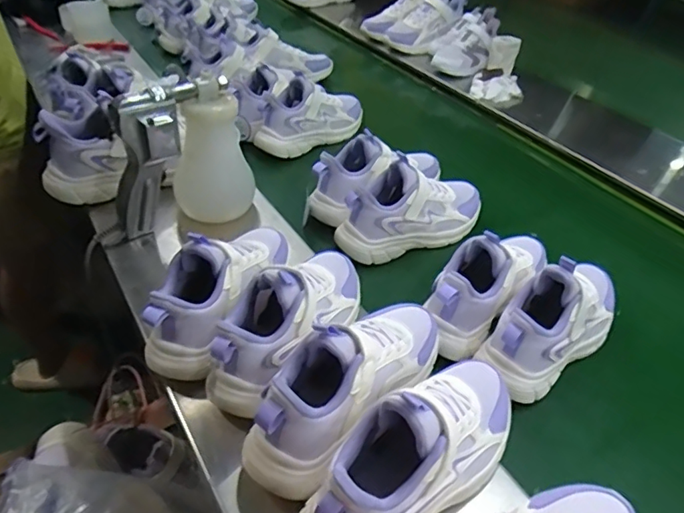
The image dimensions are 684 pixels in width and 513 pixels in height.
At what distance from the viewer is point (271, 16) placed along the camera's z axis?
5.134 ft

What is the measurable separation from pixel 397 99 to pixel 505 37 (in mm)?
296

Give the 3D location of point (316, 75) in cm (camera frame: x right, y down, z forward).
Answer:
(-5.6, -39.8, 117.5)

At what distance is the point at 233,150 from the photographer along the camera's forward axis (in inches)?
28.42

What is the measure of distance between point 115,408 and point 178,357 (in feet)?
2.554

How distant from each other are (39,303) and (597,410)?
141.3 centimetres

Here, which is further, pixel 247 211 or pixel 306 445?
pixel 247 211

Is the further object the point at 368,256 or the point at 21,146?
the point at 21,146

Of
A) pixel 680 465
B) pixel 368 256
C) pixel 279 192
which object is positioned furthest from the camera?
pixel 279 192

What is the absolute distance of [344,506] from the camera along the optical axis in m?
0.360

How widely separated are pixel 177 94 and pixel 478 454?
511 mm

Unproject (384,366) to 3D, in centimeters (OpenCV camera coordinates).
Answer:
(3.8, 9.8, 47.9)

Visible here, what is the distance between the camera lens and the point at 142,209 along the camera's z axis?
69.4 centimetres

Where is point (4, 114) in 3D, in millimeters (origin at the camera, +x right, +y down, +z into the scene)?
(-645, -272, 1035)

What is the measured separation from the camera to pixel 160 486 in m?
0.745

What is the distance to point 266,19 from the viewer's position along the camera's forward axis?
1559 mm

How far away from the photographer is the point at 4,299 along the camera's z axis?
1.417 meters

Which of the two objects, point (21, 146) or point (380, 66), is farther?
point (380, 66)

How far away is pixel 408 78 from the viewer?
1356 mm

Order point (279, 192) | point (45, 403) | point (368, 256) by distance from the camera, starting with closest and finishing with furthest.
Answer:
point (368, 256)
point (279, 192)
point (45, 403)

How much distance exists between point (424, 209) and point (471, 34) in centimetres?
67.2

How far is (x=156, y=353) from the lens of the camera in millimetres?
521

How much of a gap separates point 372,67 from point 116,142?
0.830 m
